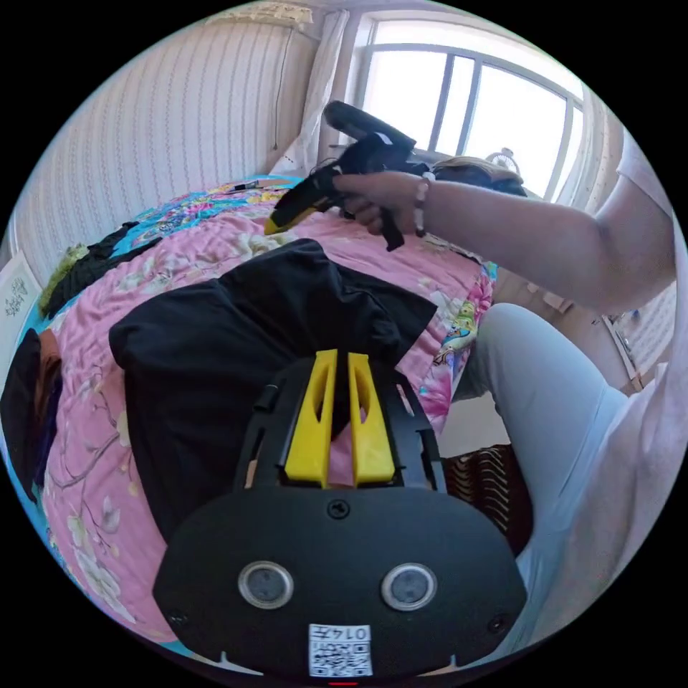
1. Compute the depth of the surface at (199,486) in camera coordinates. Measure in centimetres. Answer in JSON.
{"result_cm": 14.7}
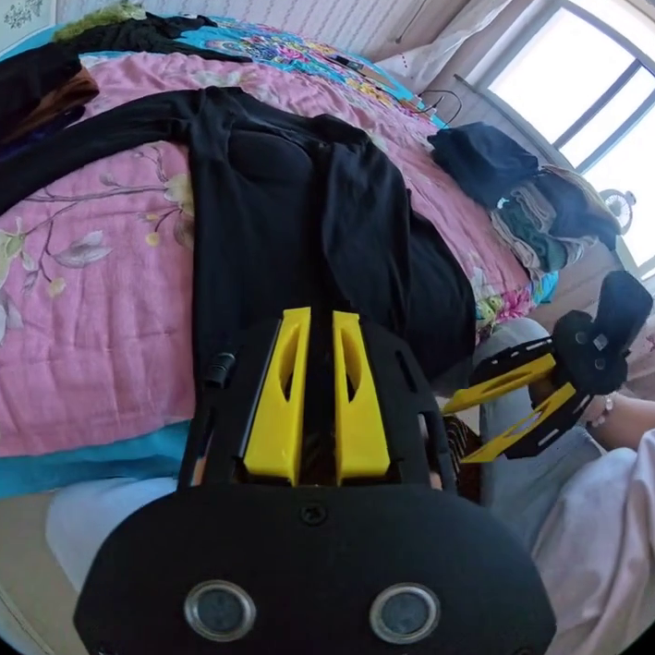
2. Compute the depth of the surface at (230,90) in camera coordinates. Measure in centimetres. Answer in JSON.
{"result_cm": 38.7}
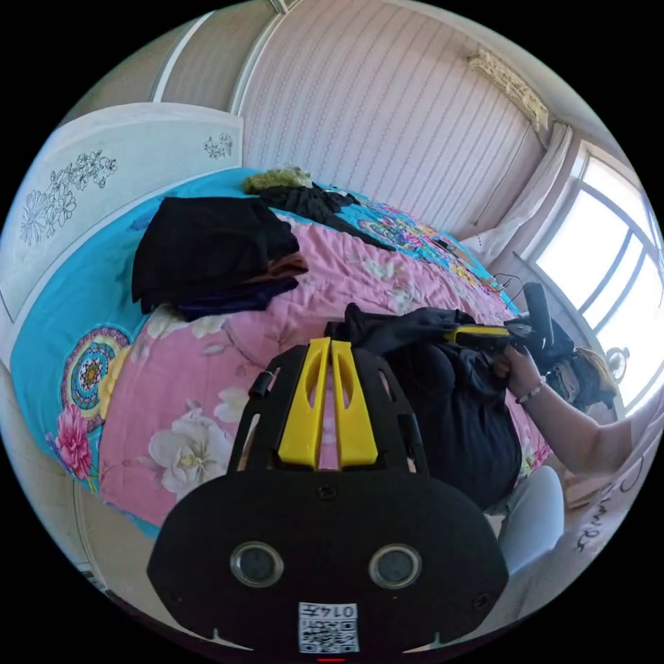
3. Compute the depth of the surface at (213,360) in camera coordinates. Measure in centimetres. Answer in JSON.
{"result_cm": 27.5}
